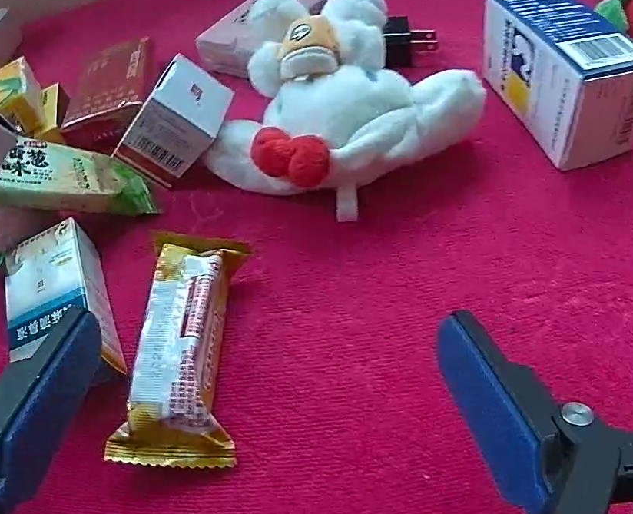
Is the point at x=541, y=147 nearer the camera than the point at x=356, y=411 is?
No
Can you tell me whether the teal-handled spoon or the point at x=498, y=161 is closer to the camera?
Teal-handled spoon not visible
